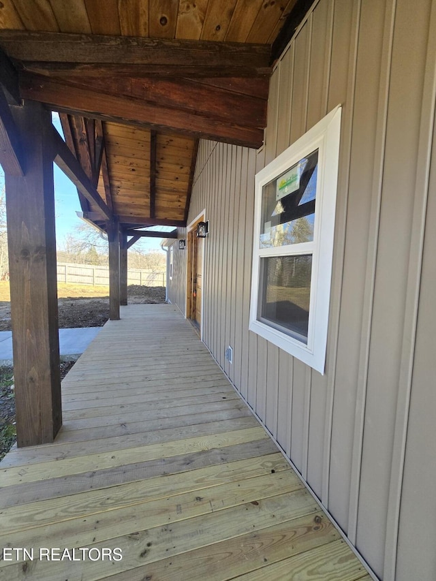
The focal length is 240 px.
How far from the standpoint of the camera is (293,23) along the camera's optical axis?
1578mm

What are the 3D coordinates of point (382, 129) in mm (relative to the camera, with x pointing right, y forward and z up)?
(703, 1007, 690)

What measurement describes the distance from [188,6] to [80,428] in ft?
9.59

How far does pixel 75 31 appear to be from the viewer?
4.58ft

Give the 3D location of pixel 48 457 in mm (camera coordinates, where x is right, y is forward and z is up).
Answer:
(-1148, 1599, -1132)

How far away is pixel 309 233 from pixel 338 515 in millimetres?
1553

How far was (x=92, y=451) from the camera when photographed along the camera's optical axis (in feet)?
5.49

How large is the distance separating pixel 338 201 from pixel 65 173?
2.70 metres

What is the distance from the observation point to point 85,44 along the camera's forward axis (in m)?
1.45

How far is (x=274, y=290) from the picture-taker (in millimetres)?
1930

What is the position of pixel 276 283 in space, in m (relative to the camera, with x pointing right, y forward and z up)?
(0.47, 1.91, 0.06)

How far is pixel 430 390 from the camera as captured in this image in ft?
2.72

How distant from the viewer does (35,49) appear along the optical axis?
142 cm

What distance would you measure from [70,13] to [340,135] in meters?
1.62

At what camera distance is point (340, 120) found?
3.97ft

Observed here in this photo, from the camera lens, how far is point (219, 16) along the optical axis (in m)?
1.42

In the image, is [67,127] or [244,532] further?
[67,127]

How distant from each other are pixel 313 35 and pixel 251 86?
59 cm

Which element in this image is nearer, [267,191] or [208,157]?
[267,191]

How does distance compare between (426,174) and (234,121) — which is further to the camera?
(234,121)

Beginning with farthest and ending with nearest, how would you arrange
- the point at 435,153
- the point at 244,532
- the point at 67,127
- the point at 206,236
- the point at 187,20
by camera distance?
the point at 206,236
the point at 67,127
the point at 187,20
the point at 244,532
the point at 435,153

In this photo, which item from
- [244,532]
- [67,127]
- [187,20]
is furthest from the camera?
[67,127]

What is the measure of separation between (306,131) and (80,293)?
13164mm
